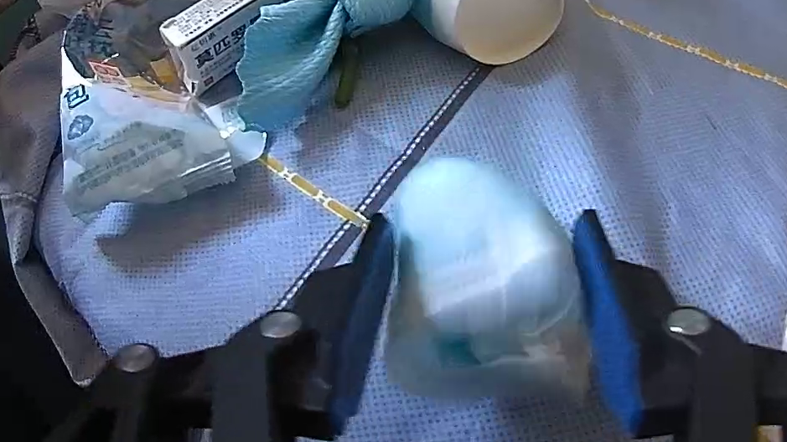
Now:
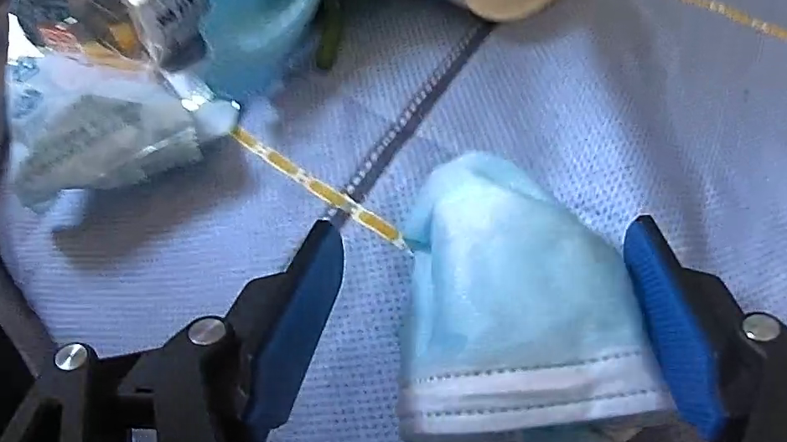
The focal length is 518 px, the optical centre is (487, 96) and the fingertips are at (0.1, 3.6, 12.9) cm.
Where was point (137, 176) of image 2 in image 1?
[178, 193]
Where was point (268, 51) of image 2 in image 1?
[294, 89]
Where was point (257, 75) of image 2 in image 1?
[284, 110]
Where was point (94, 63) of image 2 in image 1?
[139, 94]
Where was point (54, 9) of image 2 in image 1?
[98, 44]
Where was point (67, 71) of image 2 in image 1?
[115, 100]
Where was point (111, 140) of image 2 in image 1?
[157, 161]
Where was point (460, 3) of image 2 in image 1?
[459, 49]
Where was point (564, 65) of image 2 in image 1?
[548, 104]
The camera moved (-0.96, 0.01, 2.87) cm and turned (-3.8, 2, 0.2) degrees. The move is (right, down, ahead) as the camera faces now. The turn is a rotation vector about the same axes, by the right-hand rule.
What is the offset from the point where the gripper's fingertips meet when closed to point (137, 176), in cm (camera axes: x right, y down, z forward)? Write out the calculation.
In image 1: (178, 193)
Lens distortion: too large to triangulate
Depth by eye ~ 14.2 cm
Right of the camera ~ -11.7 cm
Down from the camera ~ 2.7 cm
Offset = (right, down, depth) - fingertips = (-11.7, 2.7, 14.2) - (0.1, 3.6, 12.9) = (-11.8, -0.9, 1.3) cm
Would closing now pinch that exact spot? no
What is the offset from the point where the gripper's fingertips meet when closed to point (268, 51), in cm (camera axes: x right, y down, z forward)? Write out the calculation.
In image 1: (294, 89)
Lens distortion: small
Corrected for the turn = (294, 89) rotated by (3.8, -2, -0.2) degrees = (272, 55)
Shift in x = 272 - 268 = 4 px, too small to triangulate
Depth by eye ~ 16.6 cm
Right of the camera ~ -7.5 cm
Down from the camera ~ -1.6 cm
Offset = (right, down, depth) - fingertips = (-7.5, -1.6, 16.6) - (0.1, 3.6, 12.9) = (-7.6, -5.2, 3.7) cm
Would closing now pinch that exact spot? no
